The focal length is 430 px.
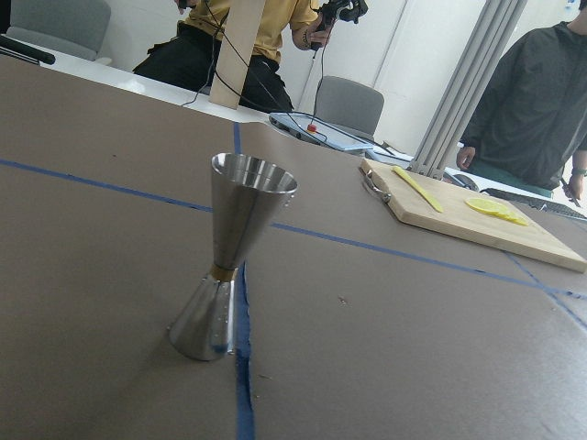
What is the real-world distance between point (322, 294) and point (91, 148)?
31.0 cm

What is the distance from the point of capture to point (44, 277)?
29.2cm

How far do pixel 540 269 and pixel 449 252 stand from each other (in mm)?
174

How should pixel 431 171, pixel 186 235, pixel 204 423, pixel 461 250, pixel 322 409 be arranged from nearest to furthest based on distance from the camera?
pixel 204 423
pixel 322 409
pixel 186 235
pixel 461 250
pixel 431 171

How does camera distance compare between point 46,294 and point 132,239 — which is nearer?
point 46,294

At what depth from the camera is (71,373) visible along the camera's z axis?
238mm

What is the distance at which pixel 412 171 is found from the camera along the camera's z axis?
86.0 cm

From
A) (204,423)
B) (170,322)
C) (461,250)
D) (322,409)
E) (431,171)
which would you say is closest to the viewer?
(204,423)

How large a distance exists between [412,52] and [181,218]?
2.244 metres

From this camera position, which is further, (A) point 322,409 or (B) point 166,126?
(B) point 166,126

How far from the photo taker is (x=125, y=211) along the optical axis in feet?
1.283

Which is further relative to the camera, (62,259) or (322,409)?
(62,259)

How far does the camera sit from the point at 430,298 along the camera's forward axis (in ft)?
1.451

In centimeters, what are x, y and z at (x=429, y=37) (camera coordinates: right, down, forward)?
(72.9, -99.7, 229.1)

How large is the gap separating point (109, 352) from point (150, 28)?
2173 mm

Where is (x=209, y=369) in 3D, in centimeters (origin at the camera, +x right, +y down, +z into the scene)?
(-5.3, 9.3, 26.9)

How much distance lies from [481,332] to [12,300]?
15.63 inches

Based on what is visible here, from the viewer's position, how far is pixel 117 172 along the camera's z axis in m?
0.452

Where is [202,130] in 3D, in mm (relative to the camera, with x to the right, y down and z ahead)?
(-148, -148, 689)

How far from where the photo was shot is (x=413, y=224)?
24.25 inches

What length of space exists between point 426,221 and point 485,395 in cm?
31.6

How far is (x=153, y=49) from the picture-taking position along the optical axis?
134.6cm

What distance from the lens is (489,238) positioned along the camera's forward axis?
643 mm
